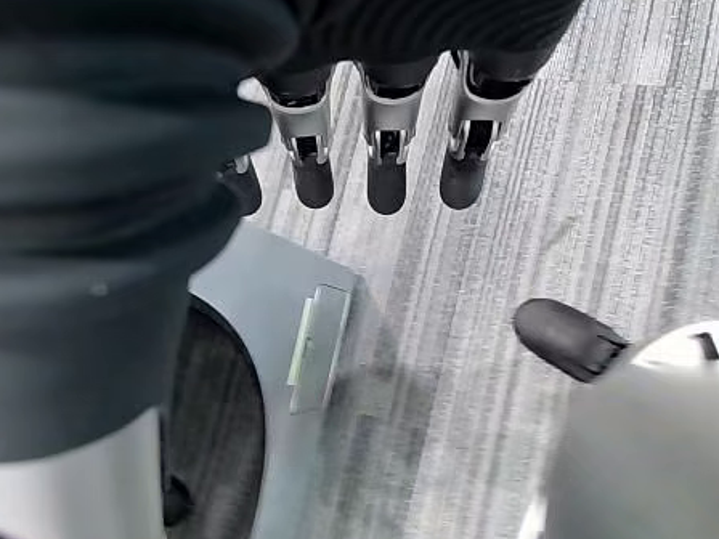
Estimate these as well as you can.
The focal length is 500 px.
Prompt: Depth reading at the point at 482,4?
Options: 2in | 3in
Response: 3in

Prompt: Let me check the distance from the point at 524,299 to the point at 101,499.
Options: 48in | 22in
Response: 22in

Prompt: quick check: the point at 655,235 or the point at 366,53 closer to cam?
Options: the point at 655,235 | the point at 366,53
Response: the point at 366,53

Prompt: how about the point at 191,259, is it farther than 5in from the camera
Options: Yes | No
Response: No

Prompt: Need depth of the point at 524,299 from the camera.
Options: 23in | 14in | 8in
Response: 23in

